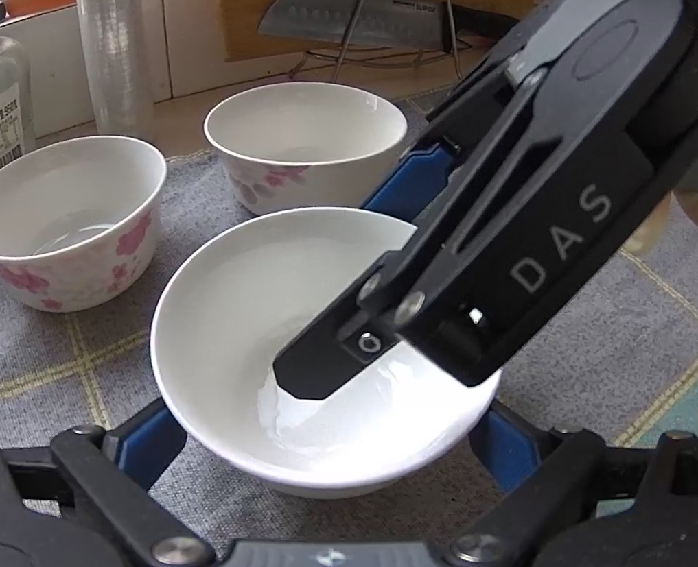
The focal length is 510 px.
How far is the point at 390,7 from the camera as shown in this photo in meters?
0.380

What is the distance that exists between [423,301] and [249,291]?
108 millimetres

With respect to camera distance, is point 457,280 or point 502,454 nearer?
point 457,280

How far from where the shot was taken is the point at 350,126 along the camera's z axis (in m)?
0.309

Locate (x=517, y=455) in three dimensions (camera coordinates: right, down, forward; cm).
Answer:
(4.0, 4.1, 11.2)

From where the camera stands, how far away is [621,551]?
5.4cm

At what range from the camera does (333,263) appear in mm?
191

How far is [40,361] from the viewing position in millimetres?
197

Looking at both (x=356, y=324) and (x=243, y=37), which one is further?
(x=243, y=37)

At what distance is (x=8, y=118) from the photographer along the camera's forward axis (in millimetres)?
261

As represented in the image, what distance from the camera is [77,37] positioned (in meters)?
0.336

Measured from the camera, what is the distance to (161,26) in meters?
0.375

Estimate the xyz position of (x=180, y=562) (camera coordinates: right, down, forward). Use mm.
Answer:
(-21, 36, 56)

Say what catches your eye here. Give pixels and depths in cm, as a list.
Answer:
- plain white bowl [226,312]: 17.5 cm

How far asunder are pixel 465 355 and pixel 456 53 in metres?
0.416

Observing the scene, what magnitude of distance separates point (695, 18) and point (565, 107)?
3.1 cm

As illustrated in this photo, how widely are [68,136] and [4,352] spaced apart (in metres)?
0.243

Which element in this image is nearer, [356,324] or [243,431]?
[356,324]
